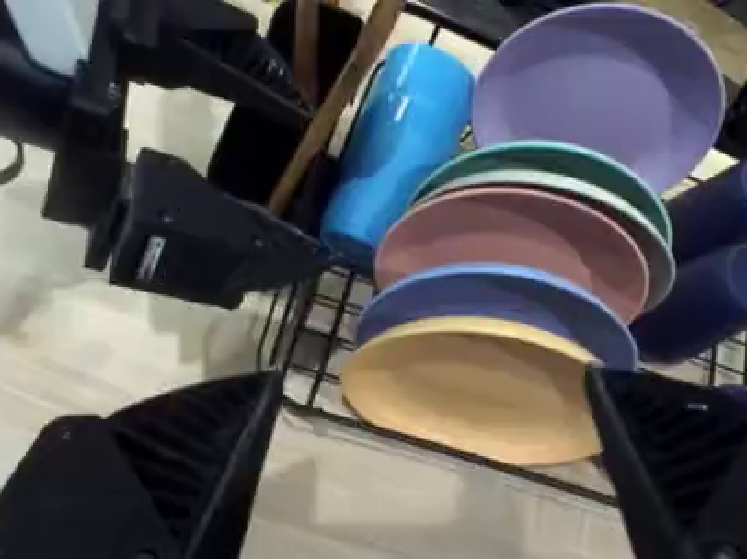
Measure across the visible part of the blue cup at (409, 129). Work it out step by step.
Real size ≈ 16.0 cm
Opposite edges: (354, 264), (441, 52)
Size in pixels = √((441 - 354)² + (264 - 52)²) = 229 px
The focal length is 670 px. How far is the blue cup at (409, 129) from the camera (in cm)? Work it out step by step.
Distance = focal length · real size / size in pixels = 670 · 16.0 / 229 = 46.8 cm
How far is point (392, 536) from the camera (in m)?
0.459
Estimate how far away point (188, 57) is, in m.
0.303
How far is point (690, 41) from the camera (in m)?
0.428
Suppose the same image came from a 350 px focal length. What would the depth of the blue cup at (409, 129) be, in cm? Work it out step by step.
Distance = focal length · real size / size in pixels = 350 · 16.0 / 229 = 24.5 cm
